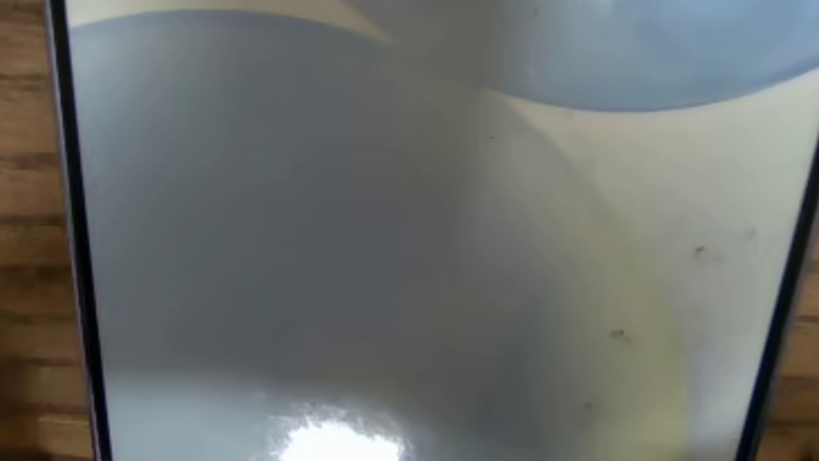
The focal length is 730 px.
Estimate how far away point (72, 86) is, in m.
0.074
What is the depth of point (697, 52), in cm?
7.1
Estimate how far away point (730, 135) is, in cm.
7.4
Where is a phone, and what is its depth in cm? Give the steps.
Position in the image: (439, 314)
Opposite edges: (77, 268), (802, 268)
Apparent span = 802 − 77 = 725 px
Actual span ≈ 8.2 cm
Depth = focal length × actual span ÷ apparent span = 730 × 8.2 ÷ 725 = 8.3 cm
